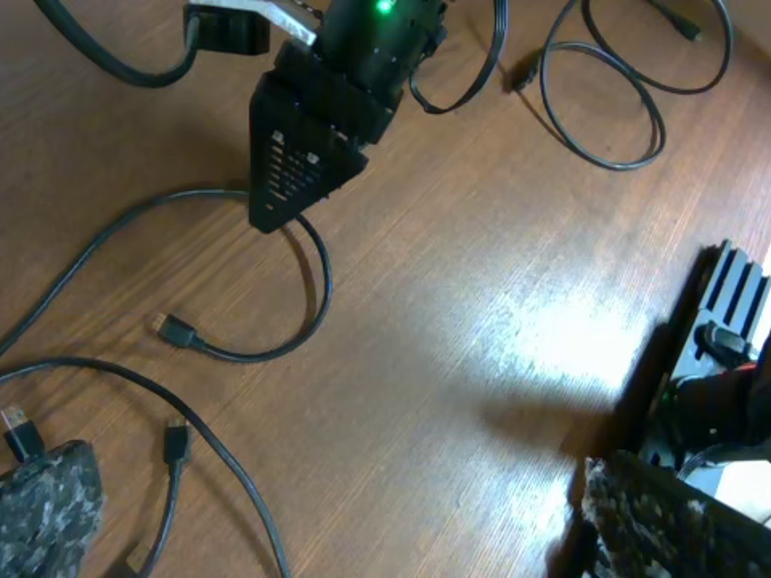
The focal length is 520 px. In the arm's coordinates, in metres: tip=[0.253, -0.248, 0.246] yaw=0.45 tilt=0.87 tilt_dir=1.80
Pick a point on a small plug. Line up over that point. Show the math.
Small plug: pixel (24, 439)
Going straight down, the gripper lands at: (253, 492)
Gap right in the image ≈ -0.131 m
Gap up in the image ≈ 0.025 m
Image right, in the arm's axes = (cos(yaw), sin(yaw)) = (cos(0.45), sin(0.45)) = (0.900, 0.435)
Image up, in the arm's axes = (-sin(yaw), cos(yaw)) = (-0.435, 0.900)
Move = gap right · image right + gap up · image up = -0.131 · (0.900, 0.435) + 0.025 · (-0.435, 0.900) = (-0.129, -0.034) m
Target = tip + move = (0.253, -0.248) + (-0.129, -0.034) = (0.124, -0.282) m
Distance to move = √((-0.129)² + (-0.034)²) = 0.133 m
Lined up before moving (within 0.02 m)? 0.133 ≥ 0.02, so no
